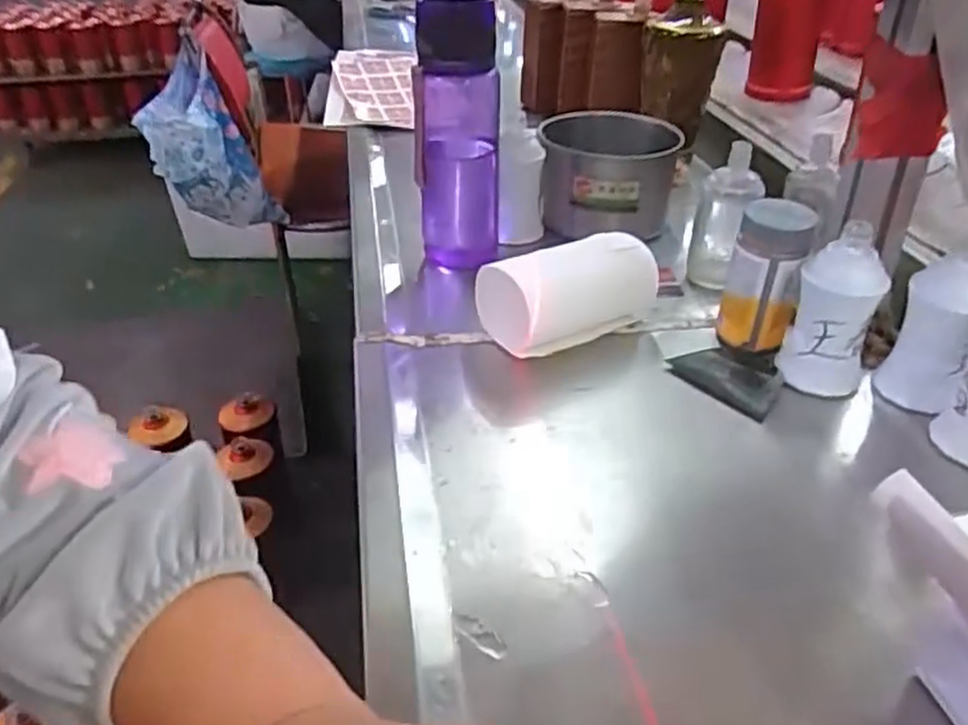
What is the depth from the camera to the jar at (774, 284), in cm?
59.2
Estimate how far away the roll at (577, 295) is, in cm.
62.3
